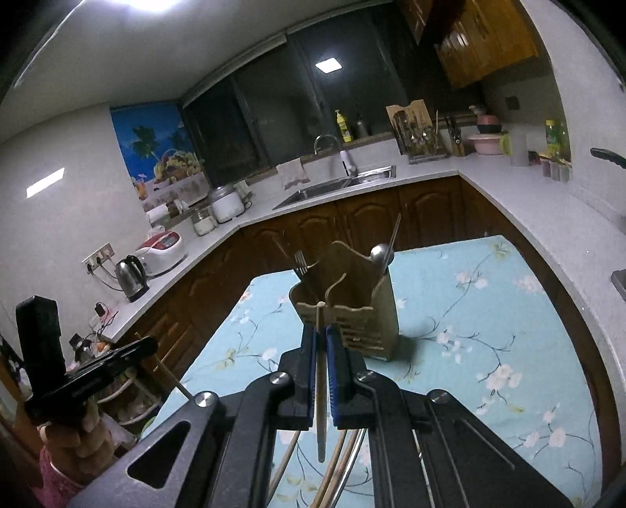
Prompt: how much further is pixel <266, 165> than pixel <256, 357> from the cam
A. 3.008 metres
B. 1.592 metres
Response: B. 1.592 metres

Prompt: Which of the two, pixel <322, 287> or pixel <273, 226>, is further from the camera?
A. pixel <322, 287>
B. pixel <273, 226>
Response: B. pixel <273, 226>

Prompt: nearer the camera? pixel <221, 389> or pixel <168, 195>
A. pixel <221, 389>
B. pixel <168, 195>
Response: A. pixel <221, 389>

